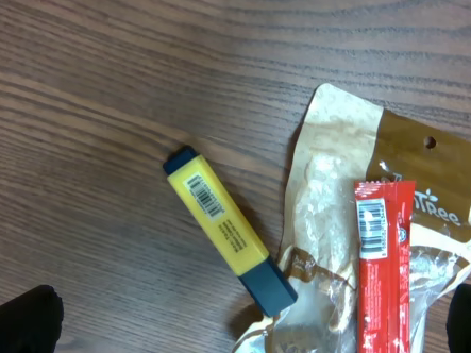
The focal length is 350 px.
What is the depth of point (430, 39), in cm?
20.6
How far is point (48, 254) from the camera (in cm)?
22.9
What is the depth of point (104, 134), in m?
0.21
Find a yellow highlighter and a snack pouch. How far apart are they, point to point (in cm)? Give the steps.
Yellow highlighter: pixel (196, 183), depth ≈ 20.4 cm
Snack pouch: pixel (362, 144), depth ≈ 20.3 cm
Gap in the image plane ≈ 10.0 cm
Depth gap = 20.4 − 20.3 = 0.1 cm
Distance = √(gap in the image plane² + depth gap²) = √(10.0² + 0.1²) = 10.0 cm
